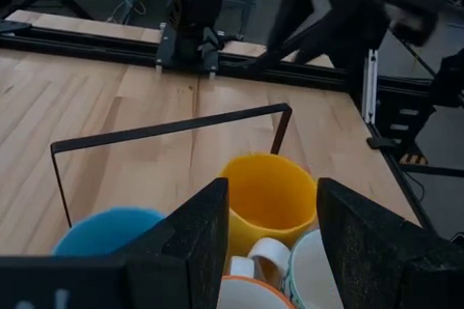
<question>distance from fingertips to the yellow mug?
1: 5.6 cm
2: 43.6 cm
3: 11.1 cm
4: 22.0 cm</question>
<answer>4</answer>
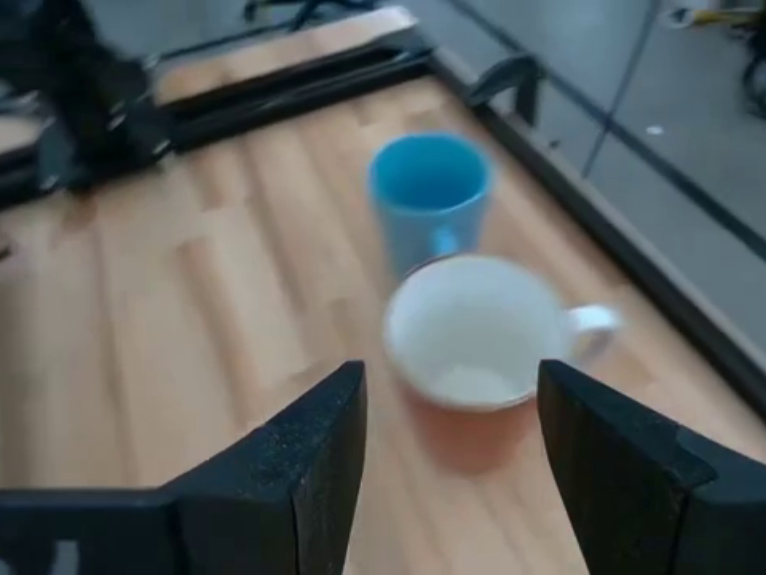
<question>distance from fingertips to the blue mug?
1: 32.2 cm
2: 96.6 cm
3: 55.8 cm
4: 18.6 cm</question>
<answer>1</answer>
